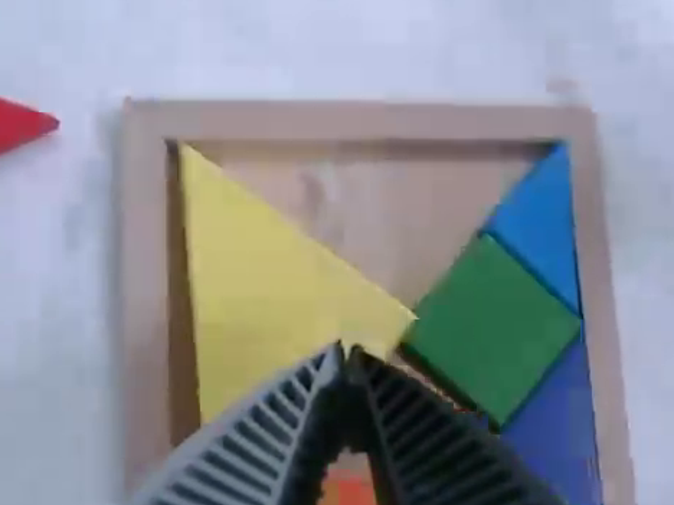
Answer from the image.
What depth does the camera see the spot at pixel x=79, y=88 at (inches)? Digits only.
6.3

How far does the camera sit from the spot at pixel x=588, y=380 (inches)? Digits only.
6.4

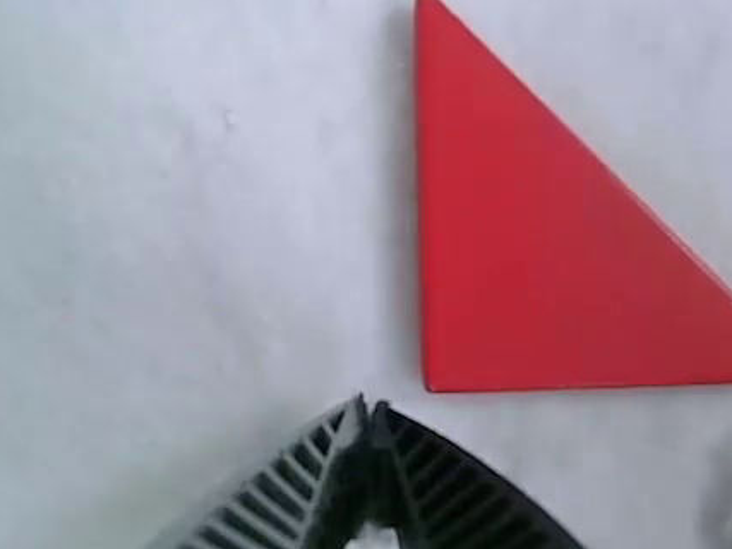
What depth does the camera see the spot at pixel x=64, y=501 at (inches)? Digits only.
5.2

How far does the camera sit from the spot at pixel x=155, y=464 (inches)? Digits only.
5.2

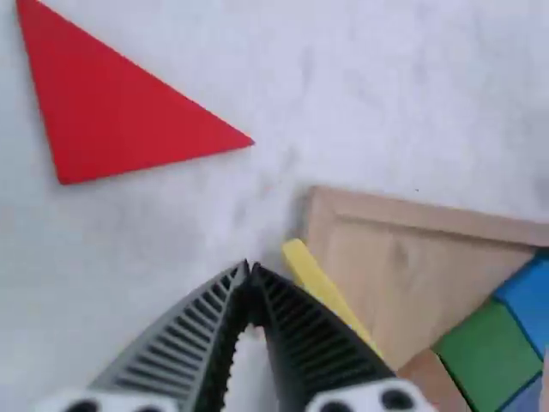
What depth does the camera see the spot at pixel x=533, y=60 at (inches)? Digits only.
6.6

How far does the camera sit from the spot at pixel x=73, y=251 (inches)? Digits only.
5.5

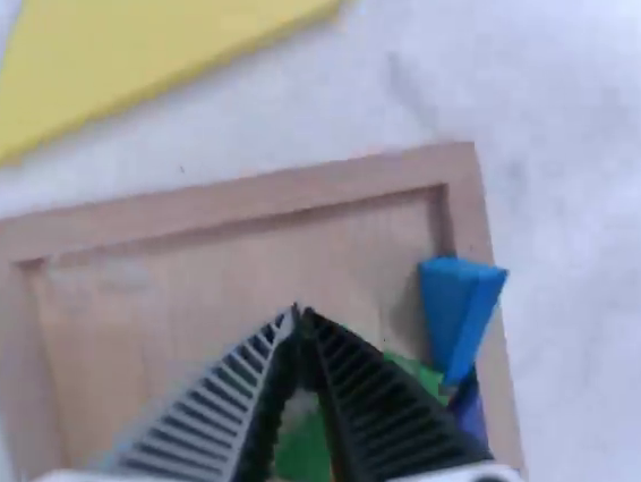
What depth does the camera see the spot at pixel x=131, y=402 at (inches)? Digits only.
5.0

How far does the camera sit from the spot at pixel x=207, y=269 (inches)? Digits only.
5.0

